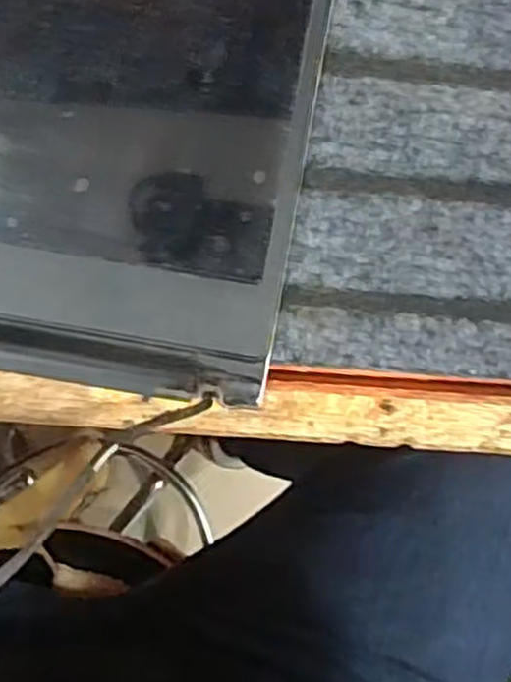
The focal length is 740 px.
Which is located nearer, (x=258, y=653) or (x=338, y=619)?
(x=258, y=653)

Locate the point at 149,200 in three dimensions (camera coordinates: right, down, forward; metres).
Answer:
(-0.031, -0.041, 0.207)

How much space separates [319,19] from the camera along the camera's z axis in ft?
0.673

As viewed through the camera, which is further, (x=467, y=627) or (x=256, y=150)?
(x=467, y=627)

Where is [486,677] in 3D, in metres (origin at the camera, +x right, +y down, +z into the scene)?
(0.135, 0.190, 0.485)

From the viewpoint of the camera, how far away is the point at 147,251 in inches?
8.23

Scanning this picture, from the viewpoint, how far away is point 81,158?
0.669 feet

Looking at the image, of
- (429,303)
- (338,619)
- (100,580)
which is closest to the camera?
(429,303)

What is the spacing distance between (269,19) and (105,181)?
0.068 m

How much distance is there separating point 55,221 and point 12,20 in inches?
2.32

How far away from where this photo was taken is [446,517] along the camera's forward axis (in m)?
0.479

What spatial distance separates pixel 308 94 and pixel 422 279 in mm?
66

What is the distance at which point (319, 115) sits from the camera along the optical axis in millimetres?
214

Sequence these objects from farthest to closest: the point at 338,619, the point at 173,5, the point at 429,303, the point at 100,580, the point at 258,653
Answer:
the point at 100,580 → the point at 338,619 → the point at 258,653 → the point at 429,303 → the point at 173,5

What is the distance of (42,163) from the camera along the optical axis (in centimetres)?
20.2

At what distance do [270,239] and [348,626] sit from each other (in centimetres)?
32.1

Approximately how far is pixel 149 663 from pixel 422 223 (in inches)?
10.61

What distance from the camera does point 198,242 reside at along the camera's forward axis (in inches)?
8.28

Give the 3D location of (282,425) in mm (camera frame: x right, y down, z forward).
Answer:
(8, 23, 229)

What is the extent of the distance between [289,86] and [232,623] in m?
0.326

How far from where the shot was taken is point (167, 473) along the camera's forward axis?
92.5 centimetres

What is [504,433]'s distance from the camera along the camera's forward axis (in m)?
0.238

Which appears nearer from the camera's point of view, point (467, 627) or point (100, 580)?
point (467, 627)
